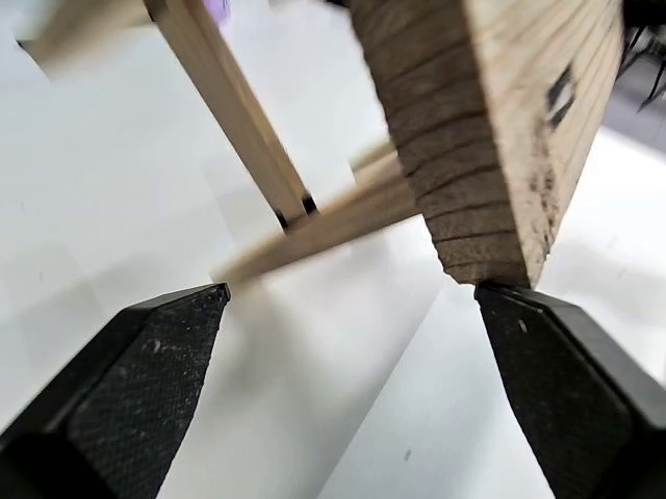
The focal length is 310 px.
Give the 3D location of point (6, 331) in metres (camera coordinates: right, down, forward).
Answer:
(-0.242, 0.044, 0.224)

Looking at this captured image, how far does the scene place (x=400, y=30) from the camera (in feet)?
0.22

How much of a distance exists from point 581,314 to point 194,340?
89 mm

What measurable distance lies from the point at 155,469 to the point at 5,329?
0.857ft

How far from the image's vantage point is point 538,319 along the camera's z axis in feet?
0.22

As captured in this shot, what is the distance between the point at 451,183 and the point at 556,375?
51 mm

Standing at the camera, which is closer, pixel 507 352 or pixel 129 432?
pixel 129 432

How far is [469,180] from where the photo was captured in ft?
0.27

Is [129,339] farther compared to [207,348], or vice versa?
[207,348]

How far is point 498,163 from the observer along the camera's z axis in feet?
0.25

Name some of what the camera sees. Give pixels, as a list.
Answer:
- crossbar (333, 222)

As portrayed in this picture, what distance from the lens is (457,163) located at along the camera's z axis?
8.0 cm

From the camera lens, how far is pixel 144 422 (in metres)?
0.06

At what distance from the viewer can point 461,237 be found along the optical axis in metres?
0.09

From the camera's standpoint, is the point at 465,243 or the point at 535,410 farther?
the point at 465,243

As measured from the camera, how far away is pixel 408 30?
2.58 inches

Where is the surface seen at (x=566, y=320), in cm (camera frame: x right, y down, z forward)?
(4.5, 1.0, 6.4)

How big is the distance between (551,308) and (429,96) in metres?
0.06
